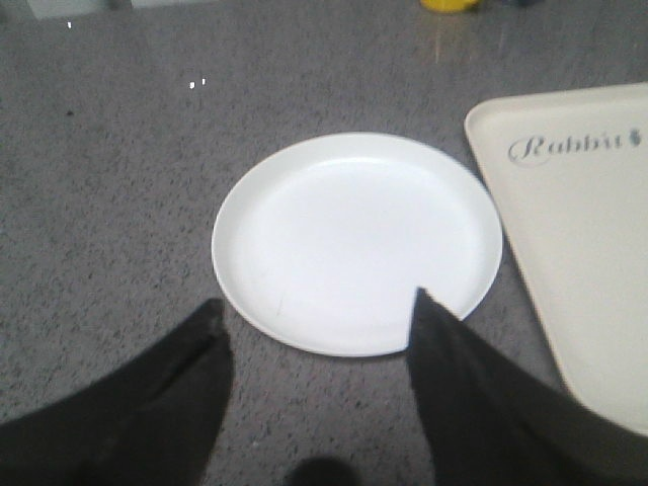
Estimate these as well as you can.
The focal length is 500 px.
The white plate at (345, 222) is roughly 18.1 centimeters across.
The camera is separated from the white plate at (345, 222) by 34.8 centimeters.
